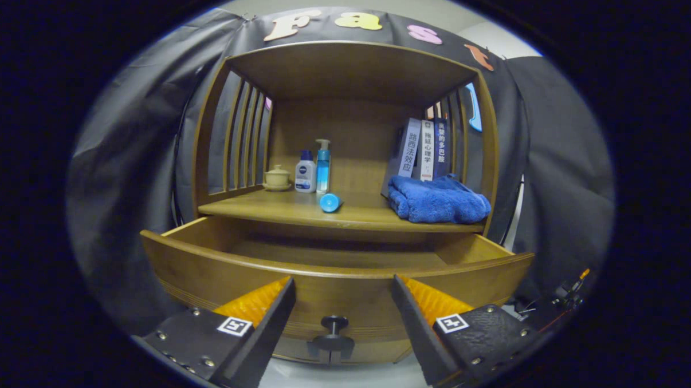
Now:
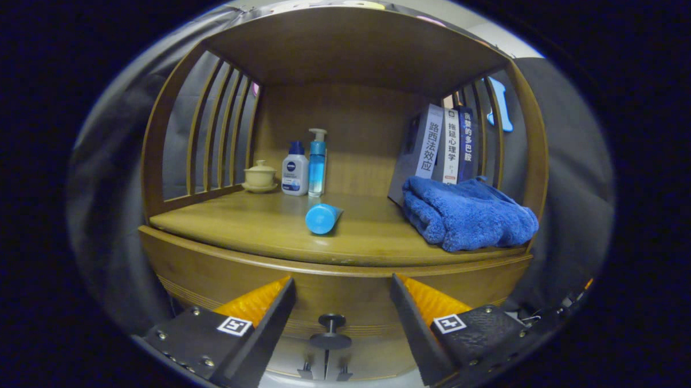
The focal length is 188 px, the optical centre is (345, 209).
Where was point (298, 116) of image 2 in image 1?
[306, 128]
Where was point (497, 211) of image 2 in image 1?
[448, 195]
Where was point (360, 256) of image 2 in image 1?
[353, 222]
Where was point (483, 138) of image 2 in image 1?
[453, 143]
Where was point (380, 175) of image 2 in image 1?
[374, 176]
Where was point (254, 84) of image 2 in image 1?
[267, 100]
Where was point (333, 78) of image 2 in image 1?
[333, 95]
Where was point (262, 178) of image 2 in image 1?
[279, 179]
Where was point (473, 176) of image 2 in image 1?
[445, 174]
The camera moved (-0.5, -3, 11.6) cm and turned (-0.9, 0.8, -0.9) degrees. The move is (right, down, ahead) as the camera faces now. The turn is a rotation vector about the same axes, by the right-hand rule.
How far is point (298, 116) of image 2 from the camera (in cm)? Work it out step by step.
Match in image 1: (306, 128)
Lens distortion: too large to triangulate
Estimated depth ≈ 45.7 cm
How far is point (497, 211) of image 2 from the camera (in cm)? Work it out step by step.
Match in image 1: (448, 195)
Lens distortion: too large to triangulate
Estimated depth ≈ 16.1 cm
